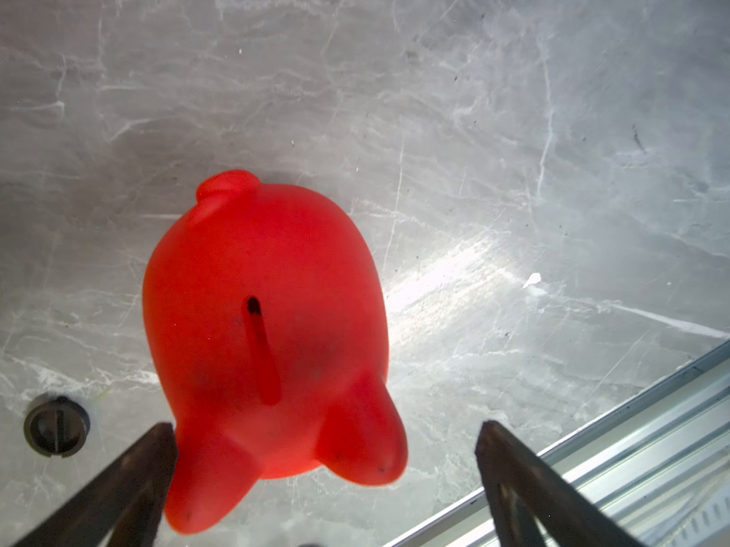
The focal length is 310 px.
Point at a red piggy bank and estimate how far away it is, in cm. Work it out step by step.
Location: (269, 297)
Opposite edges: (153, 362), (387, 324)
Apparent size = √((387 − 153)² + (362 − 324)²) = 237 px
True size ≈ 8.5 cm
Depth = focal length × true size ÷ apparent size = 310 × 8.5 ÷ 237 = 11.1 cm
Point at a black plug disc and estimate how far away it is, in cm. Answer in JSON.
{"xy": [57, 425], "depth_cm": 19.3}
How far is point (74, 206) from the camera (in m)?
0.18
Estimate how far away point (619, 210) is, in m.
0.21
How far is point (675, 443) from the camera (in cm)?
25.4
